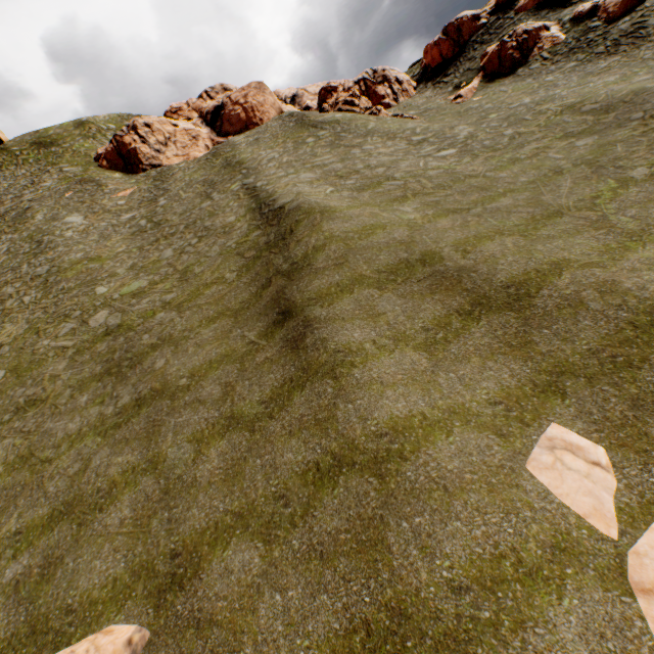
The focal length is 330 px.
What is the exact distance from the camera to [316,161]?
26.3 m

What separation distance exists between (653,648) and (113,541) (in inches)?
463

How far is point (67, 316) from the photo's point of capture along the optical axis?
20125 mm

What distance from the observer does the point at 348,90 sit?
41125mm

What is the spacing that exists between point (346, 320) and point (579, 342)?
6818mm

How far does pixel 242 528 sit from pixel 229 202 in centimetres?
2329

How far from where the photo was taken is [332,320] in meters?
11.9

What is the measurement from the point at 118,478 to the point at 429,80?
52.4m

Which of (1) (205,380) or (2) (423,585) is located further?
(1) (205,380)

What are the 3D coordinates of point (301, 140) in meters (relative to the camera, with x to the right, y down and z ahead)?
(-2.39, -17.78, 31.17)

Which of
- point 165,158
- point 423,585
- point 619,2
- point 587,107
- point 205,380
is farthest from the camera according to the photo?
point 165,158

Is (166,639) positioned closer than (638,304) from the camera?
Yes

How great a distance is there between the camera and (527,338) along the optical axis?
9.53 meters

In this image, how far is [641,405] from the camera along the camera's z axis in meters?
7.38

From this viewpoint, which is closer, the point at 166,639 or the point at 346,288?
the point at 166,639

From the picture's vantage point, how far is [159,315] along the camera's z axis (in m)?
17.4

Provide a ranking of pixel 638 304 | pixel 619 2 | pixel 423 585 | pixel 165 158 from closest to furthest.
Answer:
pixel 423 585 → pixel 638 304 → pixel 619 2 → pixel 165 158

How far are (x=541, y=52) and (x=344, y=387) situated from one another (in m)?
38.5

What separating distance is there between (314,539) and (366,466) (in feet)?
6.30

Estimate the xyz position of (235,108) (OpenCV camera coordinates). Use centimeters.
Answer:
(-1169, -2788, 4178)

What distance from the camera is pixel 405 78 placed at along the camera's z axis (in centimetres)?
4222

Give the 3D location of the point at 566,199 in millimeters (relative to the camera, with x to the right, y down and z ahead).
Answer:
(10288, -5462, 14039)

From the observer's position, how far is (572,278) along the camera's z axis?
1027 cm
